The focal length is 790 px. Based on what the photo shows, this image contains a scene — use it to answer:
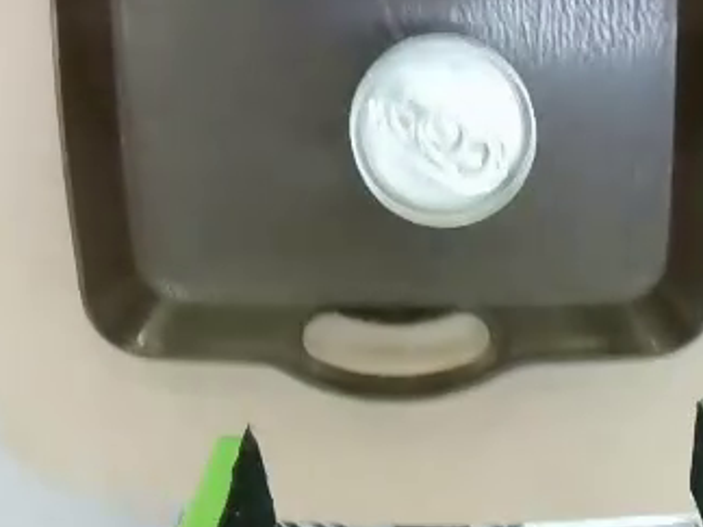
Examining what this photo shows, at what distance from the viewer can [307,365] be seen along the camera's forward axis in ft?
1.152

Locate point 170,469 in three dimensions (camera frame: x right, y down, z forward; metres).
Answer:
(-0.101, 0.113, 0.417)

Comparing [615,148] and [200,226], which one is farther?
[200,226]

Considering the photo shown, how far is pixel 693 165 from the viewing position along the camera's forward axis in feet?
1.040

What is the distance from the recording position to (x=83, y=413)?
0.411m

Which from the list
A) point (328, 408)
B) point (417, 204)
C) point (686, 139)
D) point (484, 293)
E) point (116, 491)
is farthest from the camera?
point (116, 491)

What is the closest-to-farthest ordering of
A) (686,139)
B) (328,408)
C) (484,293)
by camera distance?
(686,139) < (484,293) < (328,408)

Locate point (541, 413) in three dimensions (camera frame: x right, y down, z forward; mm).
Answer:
(92, 75, 377)

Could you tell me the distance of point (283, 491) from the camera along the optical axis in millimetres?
412

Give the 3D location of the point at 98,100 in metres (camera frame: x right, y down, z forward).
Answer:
(-0.116, -0.071, 0.340)

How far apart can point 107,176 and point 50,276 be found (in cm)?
7.1

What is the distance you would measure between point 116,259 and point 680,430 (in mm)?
291

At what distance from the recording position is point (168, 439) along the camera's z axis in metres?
0.410

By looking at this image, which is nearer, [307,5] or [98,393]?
[307,5]

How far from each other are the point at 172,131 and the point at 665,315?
0.784ft

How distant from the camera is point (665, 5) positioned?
0.988ft

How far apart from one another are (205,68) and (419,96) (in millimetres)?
156

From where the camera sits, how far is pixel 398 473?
1.308ft

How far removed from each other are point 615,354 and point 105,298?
0.236 m

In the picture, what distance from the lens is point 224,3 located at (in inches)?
12.83

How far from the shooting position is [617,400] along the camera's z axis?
370 mm

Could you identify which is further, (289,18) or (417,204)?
(289,18)

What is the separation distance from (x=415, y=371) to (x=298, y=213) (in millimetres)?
89
